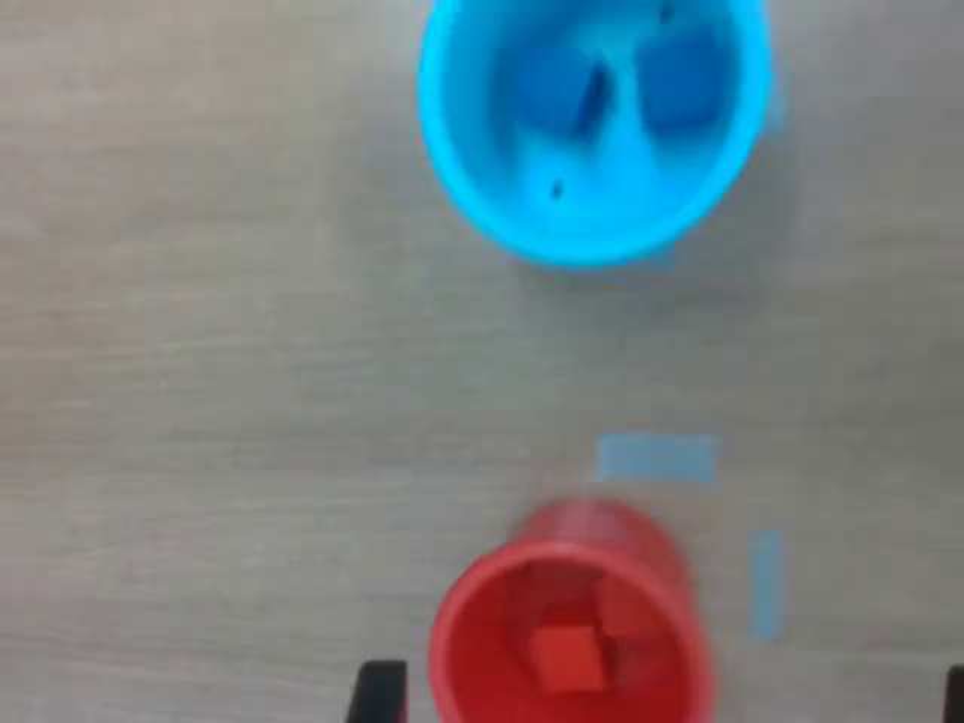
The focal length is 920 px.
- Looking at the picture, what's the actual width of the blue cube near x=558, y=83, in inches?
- The blue cube near x=558, y=83: about 1.3 inches.
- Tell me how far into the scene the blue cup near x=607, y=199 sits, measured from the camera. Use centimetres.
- About 33.5 centimetres from the camera.
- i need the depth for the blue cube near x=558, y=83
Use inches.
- The blue cube near x=558, y=83 sits about 12.8 inches away.
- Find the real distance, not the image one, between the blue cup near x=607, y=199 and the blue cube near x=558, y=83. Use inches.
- My estimate is 1.7 inches.
